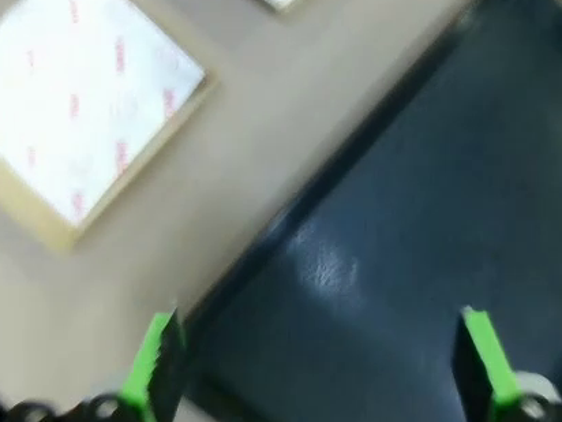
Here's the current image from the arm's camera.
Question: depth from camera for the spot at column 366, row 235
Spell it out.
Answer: Three hundred fifteen millimetres

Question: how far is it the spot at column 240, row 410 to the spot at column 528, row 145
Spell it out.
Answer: Two hundred seventy-five millimetres

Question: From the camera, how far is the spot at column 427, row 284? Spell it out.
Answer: Three hundred twenty-three millimetres

